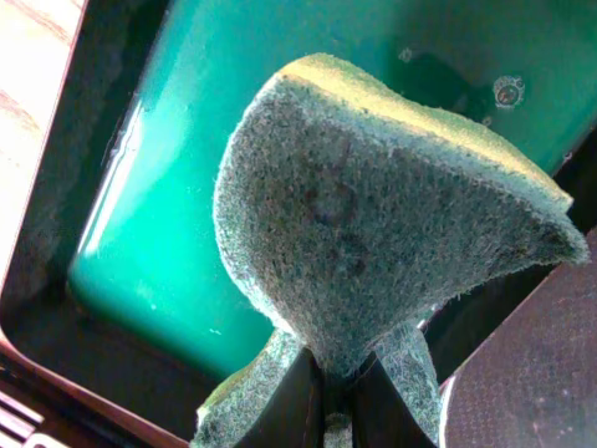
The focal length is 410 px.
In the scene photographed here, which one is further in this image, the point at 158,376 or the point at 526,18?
the point at 158,376

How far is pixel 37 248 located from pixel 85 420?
142mm

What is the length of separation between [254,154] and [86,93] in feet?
0.398

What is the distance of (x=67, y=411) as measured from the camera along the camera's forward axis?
0.922 feet

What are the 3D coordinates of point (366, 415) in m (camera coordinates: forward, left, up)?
(0.063, -0.011, -0.030)

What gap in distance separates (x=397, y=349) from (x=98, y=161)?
0.173m

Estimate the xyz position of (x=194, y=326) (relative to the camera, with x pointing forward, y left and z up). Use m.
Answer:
(0.236, 0.058, -0.059)

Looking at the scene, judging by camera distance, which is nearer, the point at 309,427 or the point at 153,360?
the point at 309,427

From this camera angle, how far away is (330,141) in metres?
0.072

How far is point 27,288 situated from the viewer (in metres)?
0.216

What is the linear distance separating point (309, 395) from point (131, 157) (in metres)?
0.171

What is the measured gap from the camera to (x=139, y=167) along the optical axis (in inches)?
8.11

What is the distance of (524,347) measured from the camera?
0.197m

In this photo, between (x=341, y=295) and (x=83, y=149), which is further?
(x=83, y=149)

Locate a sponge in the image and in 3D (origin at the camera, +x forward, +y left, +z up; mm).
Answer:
(370,237), at (76, -14, -2)

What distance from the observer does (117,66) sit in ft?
0.564

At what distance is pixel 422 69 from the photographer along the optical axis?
6.37 inches

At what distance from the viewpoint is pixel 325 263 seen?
80 millimetres
